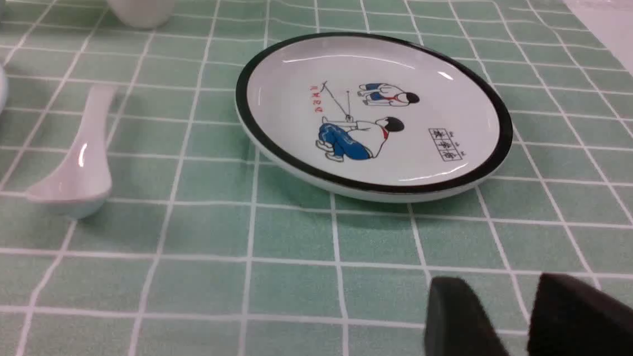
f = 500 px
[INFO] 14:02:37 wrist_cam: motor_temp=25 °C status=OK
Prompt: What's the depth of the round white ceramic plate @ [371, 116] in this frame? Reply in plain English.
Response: Close to 0.37 m.

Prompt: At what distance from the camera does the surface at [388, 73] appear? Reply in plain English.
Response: Its depth is about 0.41 m.

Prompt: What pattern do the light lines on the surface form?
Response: Grid

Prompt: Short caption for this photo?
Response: Illustrated plate on green tiles

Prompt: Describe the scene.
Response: A round white plate with a black rim, decorated with drawings of two figures, sits on a green tiled surface with pale grout lines. A white spoon lies to the left, and parts of other pale objects show at the top left. The dark tips of a gripper are visible at the bottom right.

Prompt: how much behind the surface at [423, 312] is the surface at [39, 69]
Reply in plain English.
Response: 0.12 m farther.

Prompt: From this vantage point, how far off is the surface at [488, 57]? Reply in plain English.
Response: 0.47 m from the camera.

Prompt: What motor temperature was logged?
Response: 25 °C

